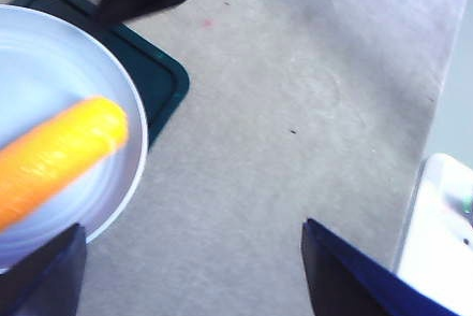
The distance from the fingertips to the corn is 9.0 inches.
